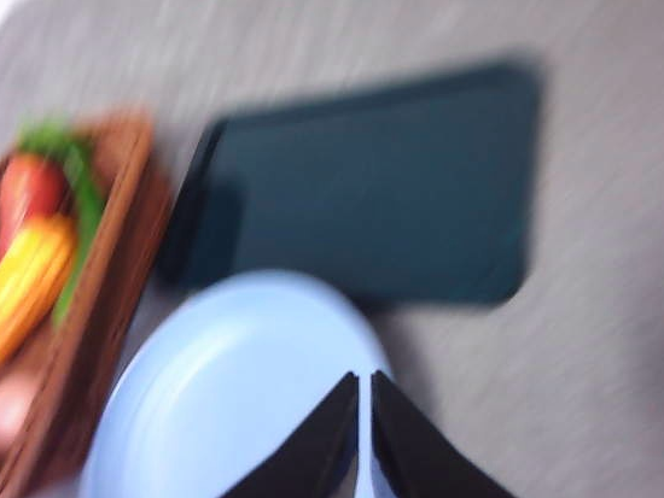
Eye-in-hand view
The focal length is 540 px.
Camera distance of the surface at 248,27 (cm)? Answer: 49.8 centimetres
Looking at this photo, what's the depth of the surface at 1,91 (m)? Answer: 0.741 metres
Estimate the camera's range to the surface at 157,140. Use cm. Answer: 48.8 centimetres
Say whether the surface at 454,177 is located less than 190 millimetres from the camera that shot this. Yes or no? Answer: no
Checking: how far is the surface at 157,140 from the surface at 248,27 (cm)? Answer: 13.0 centimetres
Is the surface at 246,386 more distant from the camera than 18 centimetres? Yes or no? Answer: yes
